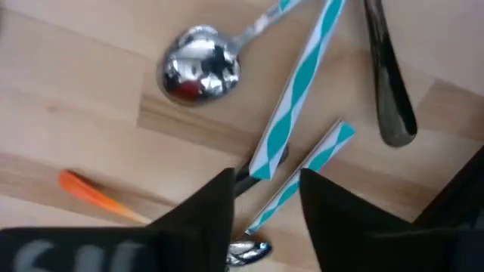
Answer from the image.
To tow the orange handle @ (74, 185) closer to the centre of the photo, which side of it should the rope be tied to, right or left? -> right
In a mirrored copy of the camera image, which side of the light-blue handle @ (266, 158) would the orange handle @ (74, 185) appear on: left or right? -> right
